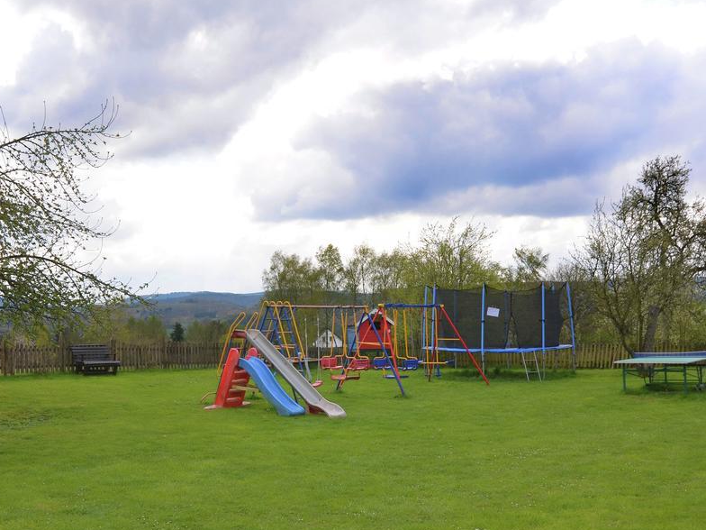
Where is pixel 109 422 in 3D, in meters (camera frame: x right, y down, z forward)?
(-4.24, 2.73, 12.70)

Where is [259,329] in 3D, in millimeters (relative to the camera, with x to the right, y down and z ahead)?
(-2374, 1643, 18964)

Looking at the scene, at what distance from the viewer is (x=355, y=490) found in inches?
301

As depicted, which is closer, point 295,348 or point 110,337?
point 295,348

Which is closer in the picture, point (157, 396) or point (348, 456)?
point (348, 456)

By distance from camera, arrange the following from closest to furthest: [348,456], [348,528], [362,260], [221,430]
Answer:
[348,528]
[348,456]
[221,430]
[362,260]

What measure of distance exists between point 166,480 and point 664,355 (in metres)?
15.0

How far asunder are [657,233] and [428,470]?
19443mm

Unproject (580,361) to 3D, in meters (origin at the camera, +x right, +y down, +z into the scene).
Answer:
(8.00, 3.46, 27.19)

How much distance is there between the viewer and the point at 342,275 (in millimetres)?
59082

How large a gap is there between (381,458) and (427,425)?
3121 mm

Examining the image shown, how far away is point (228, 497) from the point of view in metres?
7.28

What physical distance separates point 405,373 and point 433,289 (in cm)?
281

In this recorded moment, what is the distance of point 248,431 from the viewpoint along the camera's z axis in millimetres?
11908

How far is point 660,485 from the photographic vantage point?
7.96m

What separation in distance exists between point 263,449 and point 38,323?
4.49m

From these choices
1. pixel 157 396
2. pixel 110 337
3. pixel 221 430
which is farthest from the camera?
pixel 110 337

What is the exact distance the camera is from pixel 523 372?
23890mm

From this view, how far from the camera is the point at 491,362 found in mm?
26500

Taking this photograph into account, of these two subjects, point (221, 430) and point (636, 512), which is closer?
point (636, 512)

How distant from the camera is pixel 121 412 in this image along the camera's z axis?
14131mm

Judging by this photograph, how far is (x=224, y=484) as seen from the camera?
7854mm

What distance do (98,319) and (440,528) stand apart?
8018 millimetres
